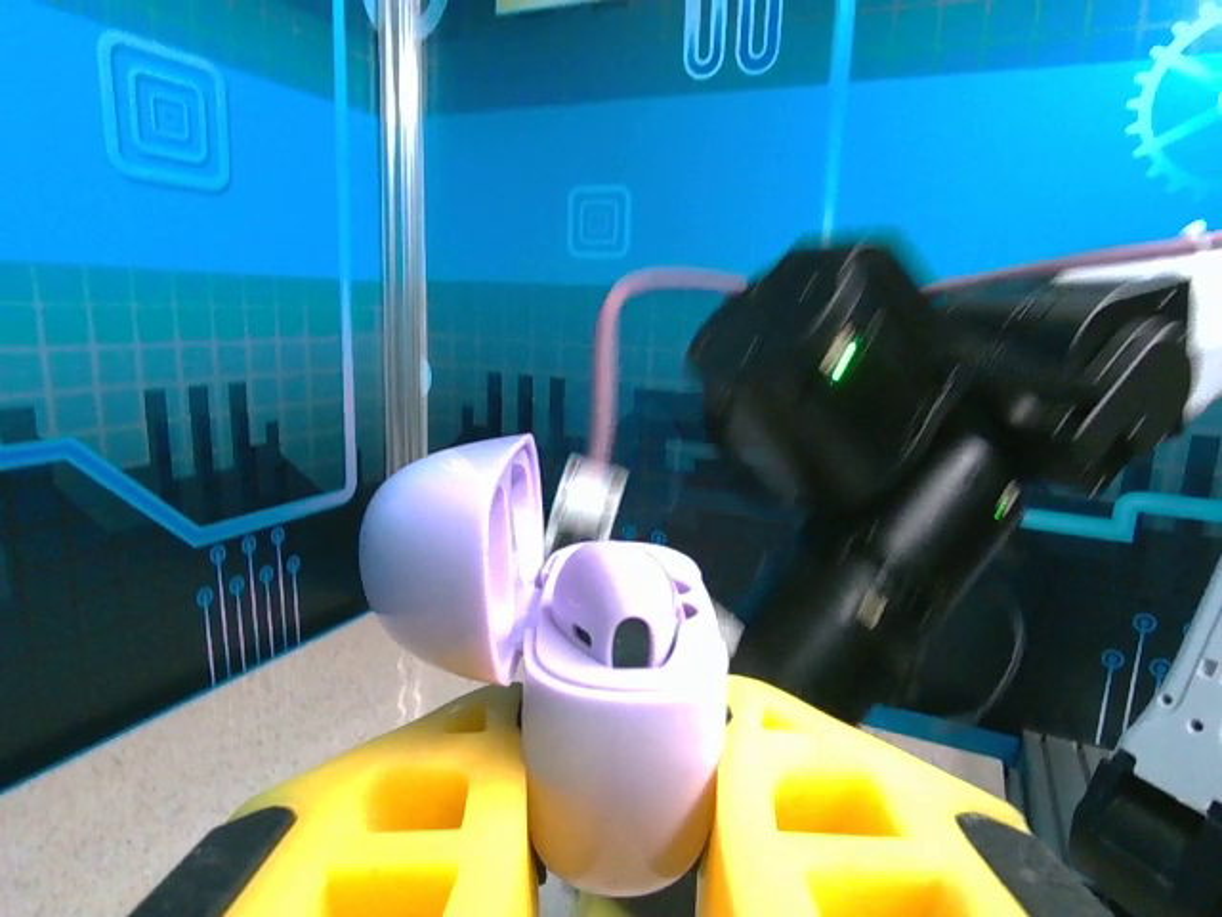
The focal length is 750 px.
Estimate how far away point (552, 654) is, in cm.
6.7
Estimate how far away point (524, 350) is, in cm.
87.9
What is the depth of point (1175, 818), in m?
0.360
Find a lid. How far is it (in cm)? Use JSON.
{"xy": [451, 530], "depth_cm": 6.7}
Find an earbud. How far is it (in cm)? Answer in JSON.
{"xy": [608, 597], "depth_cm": 6.7}
